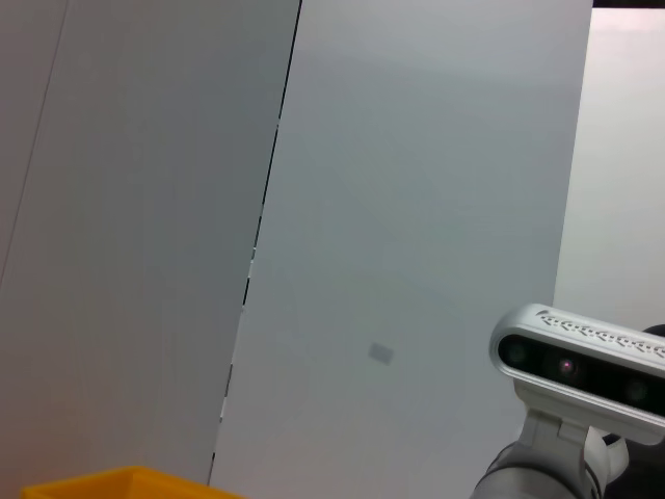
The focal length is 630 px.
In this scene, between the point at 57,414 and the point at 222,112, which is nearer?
the point at 57,414

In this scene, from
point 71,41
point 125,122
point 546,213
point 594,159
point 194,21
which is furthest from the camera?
point 594,159

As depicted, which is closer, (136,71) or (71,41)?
(71,41)

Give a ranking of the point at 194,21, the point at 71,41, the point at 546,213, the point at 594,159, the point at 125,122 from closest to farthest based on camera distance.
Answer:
the point at 71,41
the point at 125,122
the point at 194,21
the point at 546,213
the point at 594,159

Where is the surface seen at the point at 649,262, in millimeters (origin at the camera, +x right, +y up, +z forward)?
(1118, -36, 2200)

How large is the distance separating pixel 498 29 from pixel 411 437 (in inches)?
21.36

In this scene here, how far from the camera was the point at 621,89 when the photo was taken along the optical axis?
228.3 cm

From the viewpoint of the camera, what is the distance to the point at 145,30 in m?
0.62

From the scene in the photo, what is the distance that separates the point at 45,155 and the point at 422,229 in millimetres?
472

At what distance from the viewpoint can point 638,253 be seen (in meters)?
2.21

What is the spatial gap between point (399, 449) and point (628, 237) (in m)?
1.74

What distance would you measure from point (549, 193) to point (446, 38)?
25.2 centimetres

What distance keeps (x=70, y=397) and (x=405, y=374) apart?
1.323ft

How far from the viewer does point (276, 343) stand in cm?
84.5

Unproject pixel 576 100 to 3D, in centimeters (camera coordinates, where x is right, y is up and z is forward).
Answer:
(32.0, 19.4, 81.5)

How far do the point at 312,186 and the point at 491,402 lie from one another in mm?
365

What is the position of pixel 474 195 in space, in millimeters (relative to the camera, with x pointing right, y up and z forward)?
(193, 73, 820)

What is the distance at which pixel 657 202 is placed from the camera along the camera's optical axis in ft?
7.24

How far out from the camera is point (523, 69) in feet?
2.73

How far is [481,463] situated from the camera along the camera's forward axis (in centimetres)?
77.4

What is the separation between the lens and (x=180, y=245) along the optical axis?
0.71 metres

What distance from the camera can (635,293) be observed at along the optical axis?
7.234 feet
